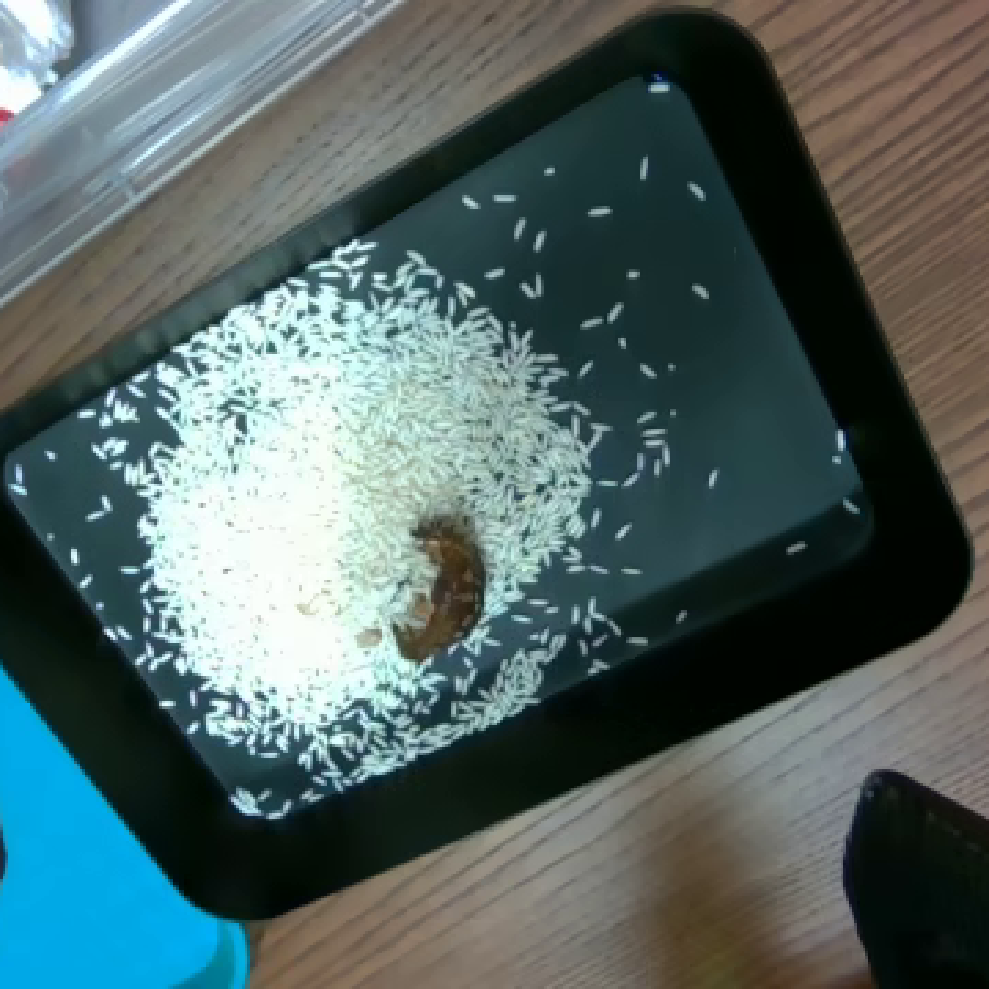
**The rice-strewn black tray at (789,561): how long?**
27.4 centimeters.

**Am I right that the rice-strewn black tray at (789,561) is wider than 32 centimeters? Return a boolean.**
False

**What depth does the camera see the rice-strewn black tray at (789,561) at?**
29.3 centimeters.

